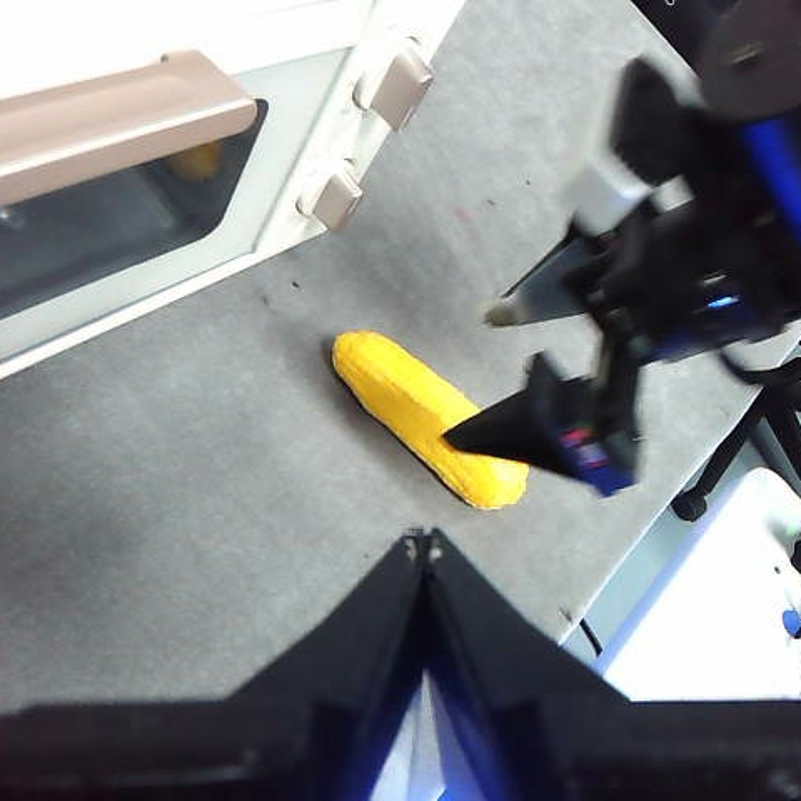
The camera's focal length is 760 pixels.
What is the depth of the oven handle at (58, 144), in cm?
19.6
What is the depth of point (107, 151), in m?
0.20
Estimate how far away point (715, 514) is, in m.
0.54
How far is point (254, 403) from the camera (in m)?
0.40
